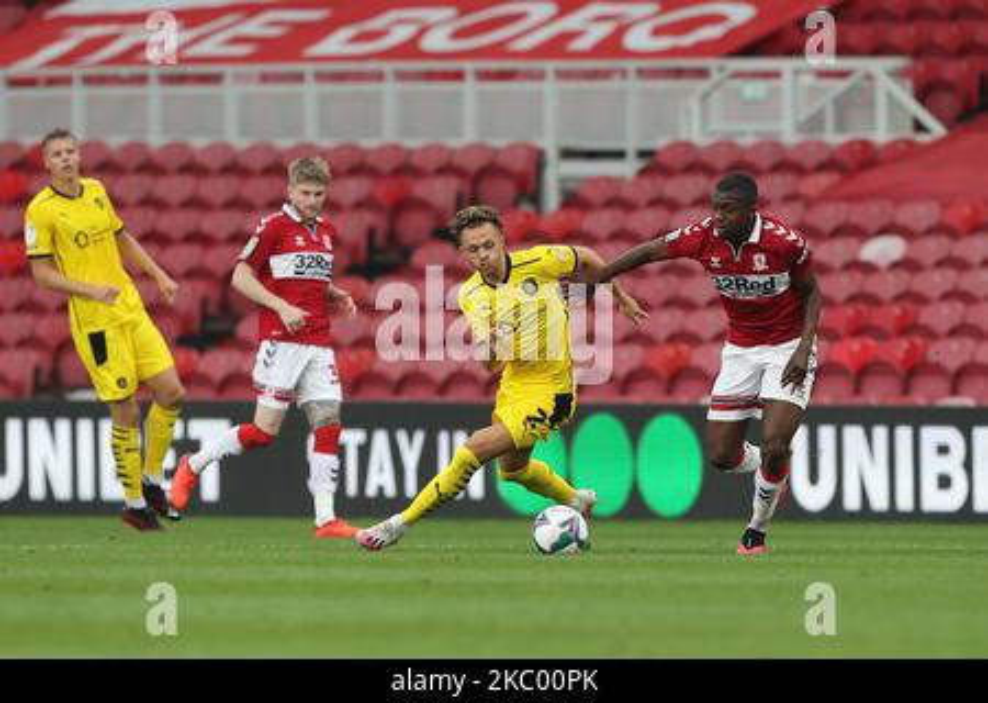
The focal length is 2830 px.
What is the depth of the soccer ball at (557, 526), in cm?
1343.8
